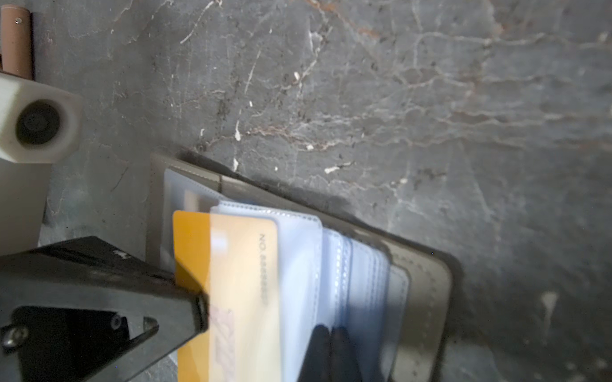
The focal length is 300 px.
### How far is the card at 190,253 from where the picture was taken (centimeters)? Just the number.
14.2

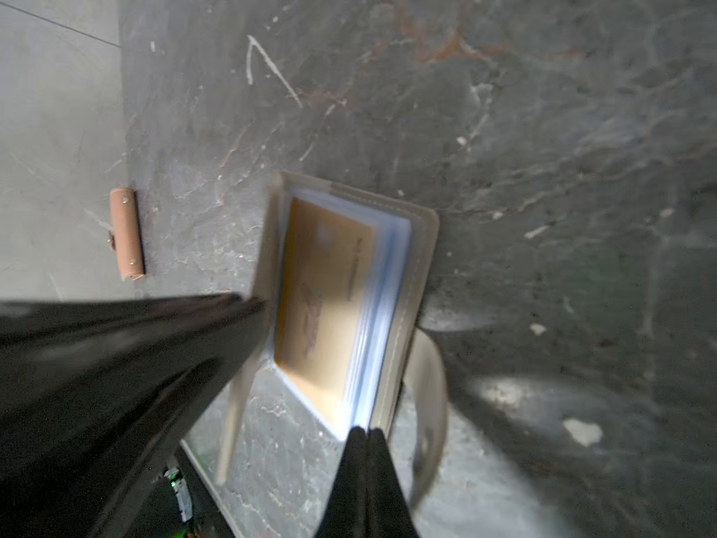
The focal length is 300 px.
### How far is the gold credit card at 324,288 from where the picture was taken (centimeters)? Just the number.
13.5

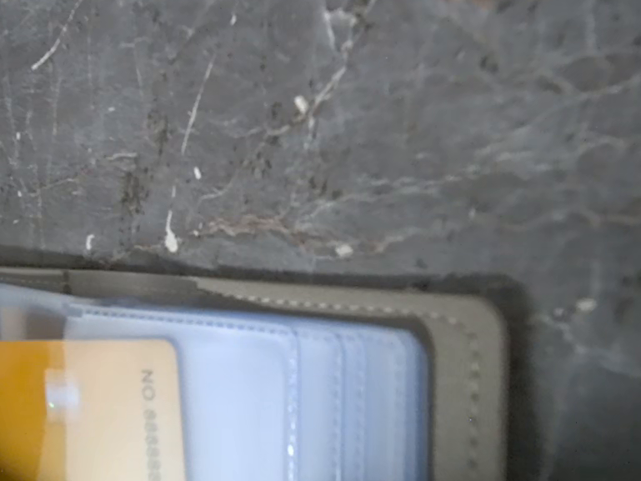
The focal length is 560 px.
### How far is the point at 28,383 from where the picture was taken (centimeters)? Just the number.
11.3

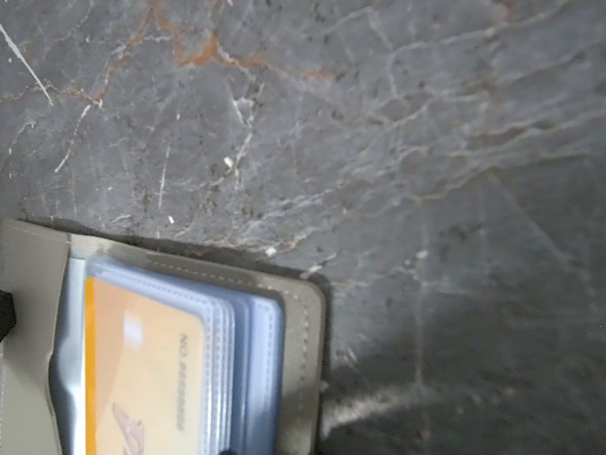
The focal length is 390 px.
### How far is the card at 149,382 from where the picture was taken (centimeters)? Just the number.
10.2

